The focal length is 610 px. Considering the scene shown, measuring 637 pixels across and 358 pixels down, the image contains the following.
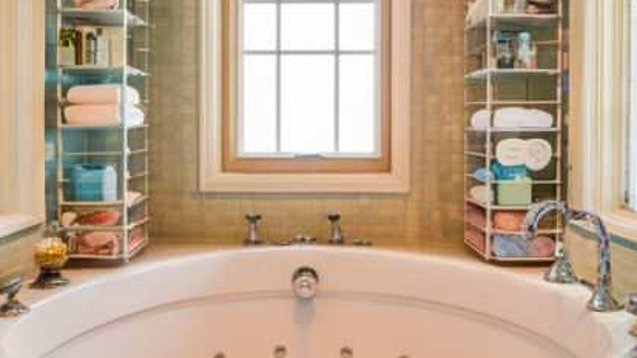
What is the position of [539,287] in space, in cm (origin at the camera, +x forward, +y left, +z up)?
(197, -70, -34)

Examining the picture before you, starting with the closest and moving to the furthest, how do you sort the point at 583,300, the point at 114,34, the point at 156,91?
the point at 583,300, the point at 114,34, the point at 156,91

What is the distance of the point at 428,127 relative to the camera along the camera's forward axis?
2.60 meters

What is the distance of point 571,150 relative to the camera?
2242 mm

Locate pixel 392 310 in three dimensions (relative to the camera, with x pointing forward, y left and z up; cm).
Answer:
(235, -28, -49)

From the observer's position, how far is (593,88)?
2142mm

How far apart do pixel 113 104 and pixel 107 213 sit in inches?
16.0

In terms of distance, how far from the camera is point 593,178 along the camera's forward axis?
7.09 ft

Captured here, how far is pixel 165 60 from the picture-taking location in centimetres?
258

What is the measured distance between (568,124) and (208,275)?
1.46 m

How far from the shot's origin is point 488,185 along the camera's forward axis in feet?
7.20

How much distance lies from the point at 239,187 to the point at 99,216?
0.61 metres

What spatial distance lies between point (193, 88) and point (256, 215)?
0.61m

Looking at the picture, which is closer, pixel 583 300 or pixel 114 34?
pixel 583 300

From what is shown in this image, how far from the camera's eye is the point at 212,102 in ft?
8.54

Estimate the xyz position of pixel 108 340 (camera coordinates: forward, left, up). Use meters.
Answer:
(2.03, 0.68, -0.52)

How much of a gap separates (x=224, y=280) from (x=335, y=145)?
31.5 inches

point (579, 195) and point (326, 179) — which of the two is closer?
point (579, 195)

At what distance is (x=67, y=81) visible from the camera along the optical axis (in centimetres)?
228

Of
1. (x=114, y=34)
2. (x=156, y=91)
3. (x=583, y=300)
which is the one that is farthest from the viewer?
(x=156, y=91)

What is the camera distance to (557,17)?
2.18 metres

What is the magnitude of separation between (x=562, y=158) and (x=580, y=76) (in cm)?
32

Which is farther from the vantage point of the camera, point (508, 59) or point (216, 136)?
point (216, 136)
